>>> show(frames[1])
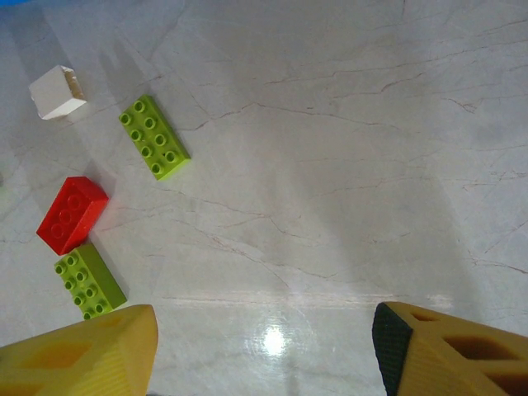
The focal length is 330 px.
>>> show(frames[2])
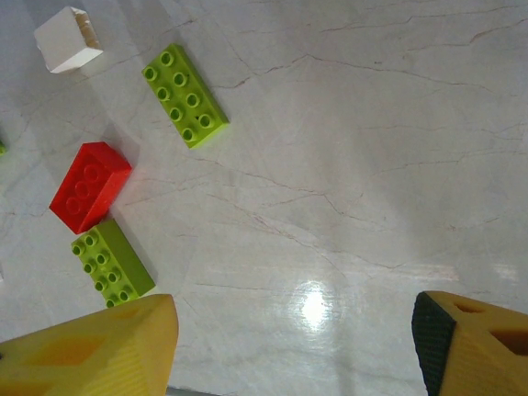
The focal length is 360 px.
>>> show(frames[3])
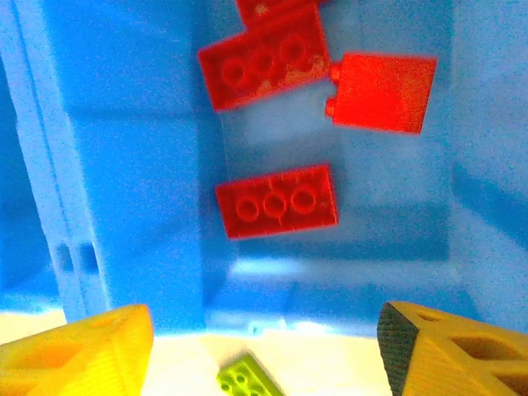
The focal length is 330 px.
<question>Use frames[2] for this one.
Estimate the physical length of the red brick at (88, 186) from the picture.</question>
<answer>I make the red brick at (88, 186) about 69mm.</answer>
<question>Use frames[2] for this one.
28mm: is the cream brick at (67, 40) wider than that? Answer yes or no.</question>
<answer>yes</answer>
